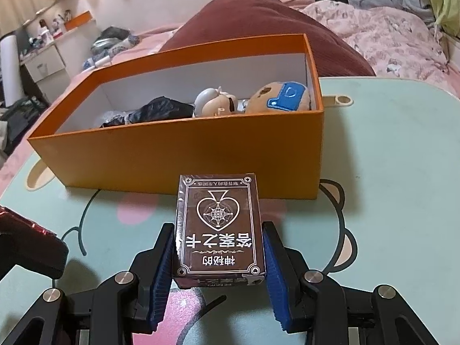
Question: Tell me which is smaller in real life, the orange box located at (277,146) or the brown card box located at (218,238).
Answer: brown card box

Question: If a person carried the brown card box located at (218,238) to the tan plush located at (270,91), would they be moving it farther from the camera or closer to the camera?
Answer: farther

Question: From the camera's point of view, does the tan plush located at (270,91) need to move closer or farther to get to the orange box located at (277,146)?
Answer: closer

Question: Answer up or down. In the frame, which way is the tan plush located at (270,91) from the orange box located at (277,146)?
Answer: up

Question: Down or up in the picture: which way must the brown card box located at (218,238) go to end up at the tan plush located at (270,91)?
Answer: up

